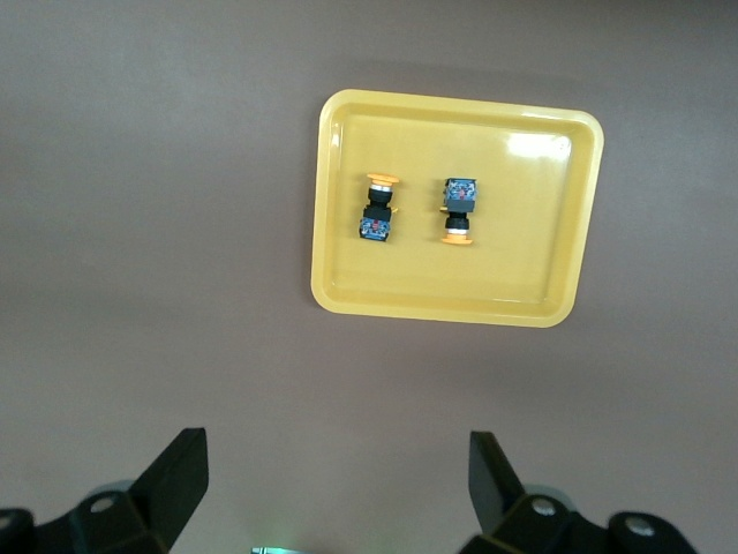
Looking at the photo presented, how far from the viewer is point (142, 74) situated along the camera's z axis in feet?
1.705

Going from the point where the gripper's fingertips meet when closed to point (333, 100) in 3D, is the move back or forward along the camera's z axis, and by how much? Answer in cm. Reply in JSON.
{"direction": "forward", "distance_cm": 34.1}

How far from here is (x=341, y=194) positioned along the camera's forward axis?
55.4 centimetres

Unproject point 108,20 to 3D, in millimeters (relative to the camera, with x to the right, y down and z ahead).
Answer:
(-301, -296, 506)

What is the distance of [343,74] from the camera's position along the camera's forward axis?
1.719 feet

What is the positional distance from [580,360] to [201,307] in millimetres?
516

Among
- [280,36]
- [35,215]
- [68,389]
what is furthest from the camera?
[68,389]

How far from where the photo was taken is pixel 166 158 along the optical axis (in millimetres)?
541

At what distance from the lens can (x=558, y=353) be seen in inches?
23.87

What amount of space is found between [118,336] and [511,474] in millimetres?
602

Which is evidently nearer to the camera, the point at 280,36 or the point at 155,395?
the point at 280,36

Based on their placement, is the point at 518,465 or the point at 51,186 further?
the point at 518,465

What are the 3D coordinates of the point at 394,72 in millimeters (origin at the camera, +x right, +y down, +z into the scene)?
(27, -244, 525)

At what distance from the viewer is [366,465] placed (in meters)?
0.638

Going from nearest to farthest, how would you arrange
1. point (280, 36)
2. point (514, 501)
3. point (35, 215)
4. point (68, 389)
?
point (514, 501) < point (280, 36) < point (35, 215) < point (68, 389)

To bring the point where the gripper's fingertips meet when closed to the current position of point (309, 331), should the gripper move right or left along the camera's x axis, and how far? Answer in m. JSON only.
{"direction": "left", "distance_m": 0.072}

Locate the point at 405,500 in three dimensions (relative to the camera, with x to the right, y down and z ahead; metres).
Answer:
(0.049, 0.325, 0.653)

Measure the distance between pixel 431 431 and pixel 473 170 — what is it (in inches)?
14.15

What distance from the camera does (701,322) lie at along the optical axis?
601 mm

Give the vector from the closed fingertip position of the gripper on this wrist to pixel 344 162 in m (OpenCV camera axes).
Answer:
(-0.023, -0.202, 0.381)

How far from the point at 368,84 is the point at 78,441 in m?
0.622

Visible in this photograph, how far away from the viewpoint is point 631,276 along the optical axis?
1.918ft

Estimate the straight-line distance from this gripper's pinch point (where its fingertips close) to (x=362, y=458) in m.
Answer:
0.512

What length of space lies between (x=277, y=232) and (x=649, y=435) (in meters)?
0.597

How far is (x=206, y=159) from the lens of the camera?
54.2cm

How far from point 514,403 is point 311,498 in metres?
0.324

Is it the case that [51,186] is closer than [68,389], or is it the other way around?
[51,186]
